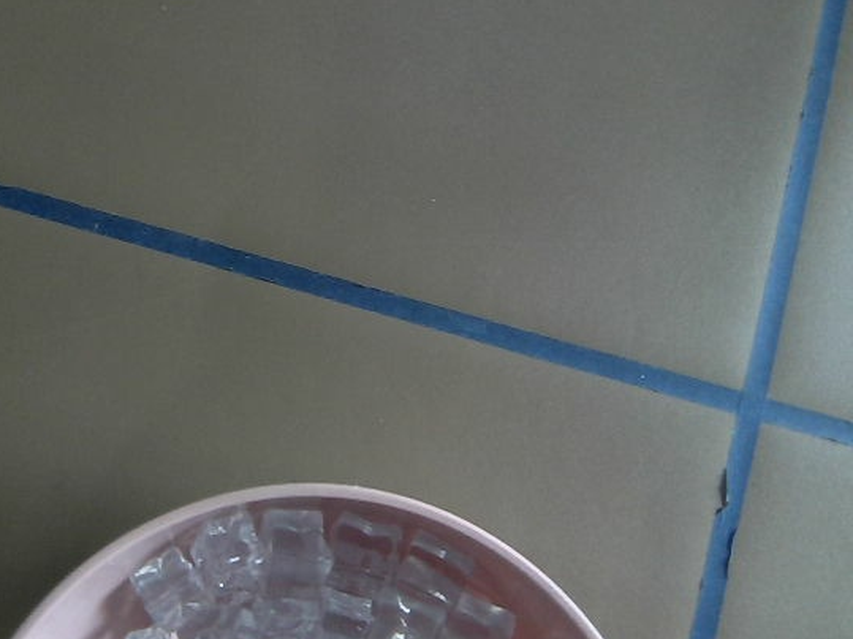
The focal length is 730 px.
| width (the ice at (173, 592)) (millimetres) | 20 |
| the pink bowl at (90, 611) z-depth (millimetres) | 241 |
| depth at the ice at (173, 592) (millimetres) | 247 |
